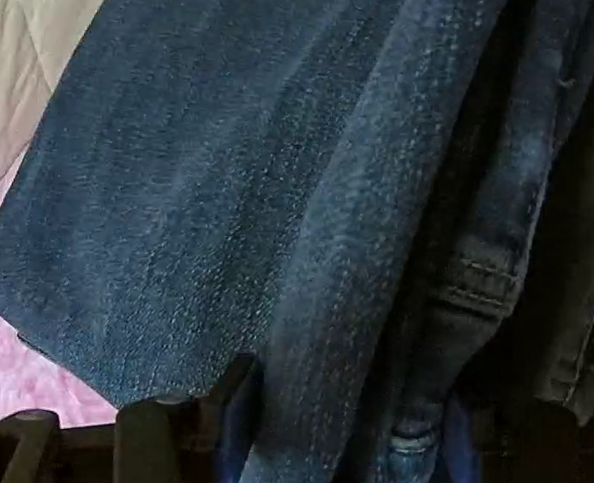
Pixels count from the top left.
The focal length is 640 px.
Find which of point column 328, row 356 and point column 557, row 478 lies farther from the camera.
Answer: point column 328, row 356
Work out whether point column 352, row 377 or point column 523, row 481 is the more distant one.
Answer: point column 352, row 377
Which is nearer in depth, point column 15, row 361 or point column 45, row 10?
Answer: point column 45, row 10
Find the real distance, not the image one, between point column 557, row 478 and point column 45, row 10. Answer in centimeters. Leave out the unit.
Answer: 38.7
